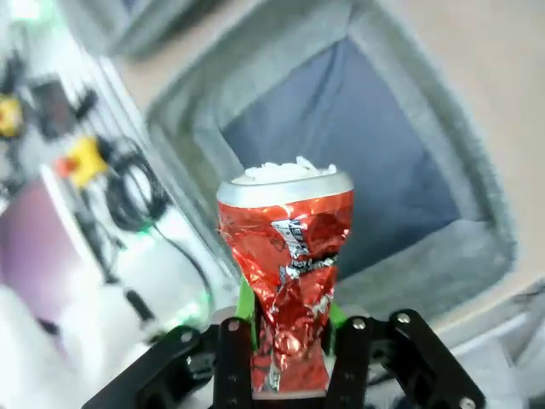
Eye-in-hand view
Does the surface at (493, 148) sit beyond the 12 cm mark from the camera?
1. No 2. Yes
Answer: 2. Yes
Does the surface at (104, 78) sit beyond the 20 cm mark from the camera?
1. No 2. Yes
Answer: 2. Yes
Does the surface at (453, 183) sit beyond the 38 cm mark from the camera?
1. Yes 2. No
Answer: 2. No
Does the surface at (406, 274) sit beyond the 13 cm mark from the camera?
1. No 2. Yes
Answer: 2. Yes
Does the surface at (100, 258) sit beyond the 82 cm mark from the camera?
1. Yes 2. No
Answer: 2. No
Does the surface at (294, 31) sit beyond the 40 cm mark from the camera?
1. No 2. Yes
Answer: 1. No
